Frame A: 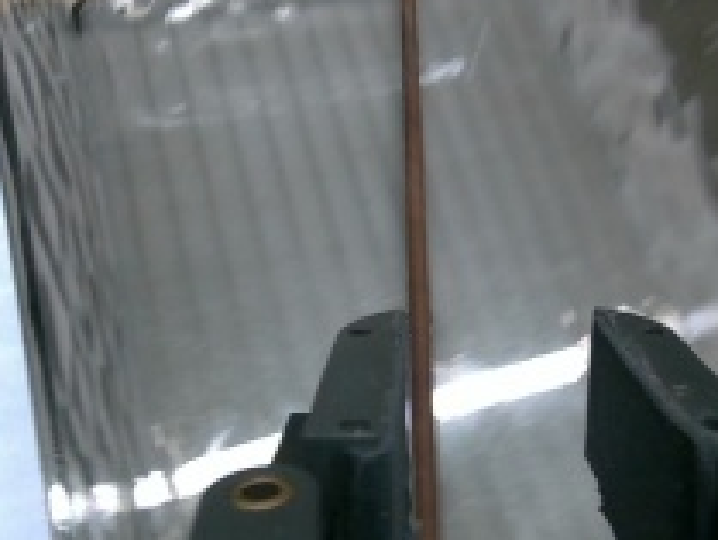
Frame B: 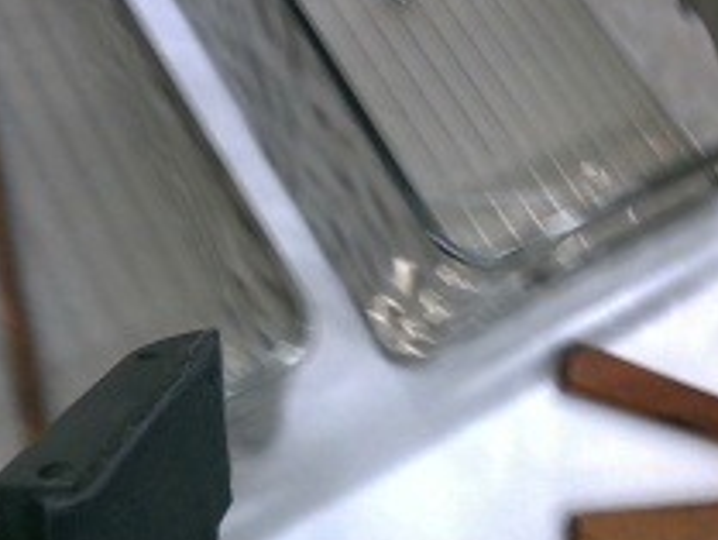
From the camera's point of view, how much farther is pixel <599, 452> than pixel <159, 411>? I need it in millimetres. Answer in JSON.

{"estimate_mm": 144}

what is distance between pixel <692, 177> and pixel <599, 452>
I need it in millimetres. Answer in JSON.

{"estimate_mm": 91}

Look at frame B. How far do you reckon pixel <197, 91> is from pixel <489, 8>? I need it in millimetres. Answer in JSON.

{"estimate_mm": 117}

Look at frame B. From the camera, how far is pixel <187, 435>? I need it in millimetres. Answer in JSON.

{"estimate_mm": 86}

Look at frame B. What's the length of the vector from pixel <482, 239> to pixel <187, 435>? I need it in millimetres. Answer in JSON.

{"estimate_mm": 177}

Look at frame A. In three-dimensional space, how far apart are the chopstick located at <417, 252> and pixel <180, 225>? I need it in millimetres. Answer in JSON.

{"estimate_mm": 65}

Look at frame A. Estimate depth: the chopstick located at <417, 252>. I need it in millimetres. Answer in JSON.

{"estimate_mm": 212}

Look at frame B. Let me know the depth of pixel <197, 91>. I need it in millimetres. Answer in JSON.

{"estimate_mm": 261}

